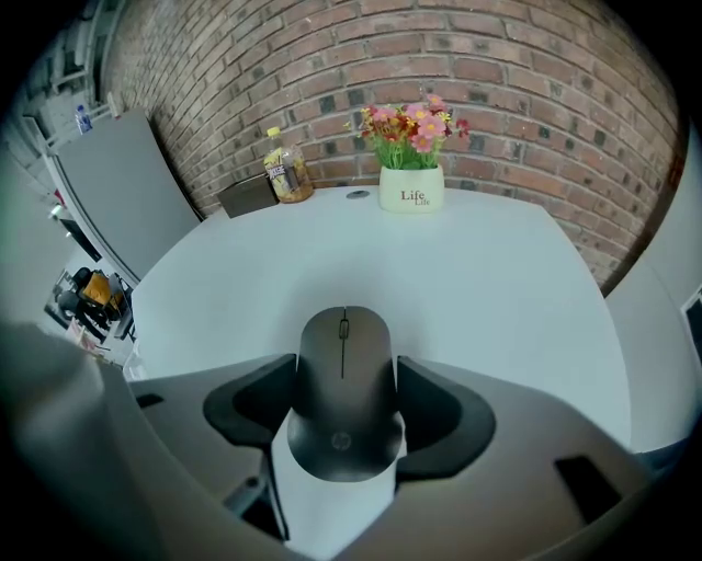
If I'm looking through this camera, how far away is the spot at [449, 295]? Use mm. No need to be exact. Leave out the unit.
163
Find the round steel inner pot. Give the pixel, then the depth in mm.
not in this picture
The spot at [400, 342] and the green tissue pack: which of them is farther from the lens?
no green tissue pack in this image
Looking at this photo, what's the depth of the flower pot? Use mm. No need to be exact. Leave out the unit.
250
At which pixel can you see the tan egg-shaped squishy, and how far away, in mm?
no tan egg-shaped squishy in view
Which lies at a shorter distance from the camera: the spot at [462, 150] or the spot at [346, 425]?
spot at [346, 425]
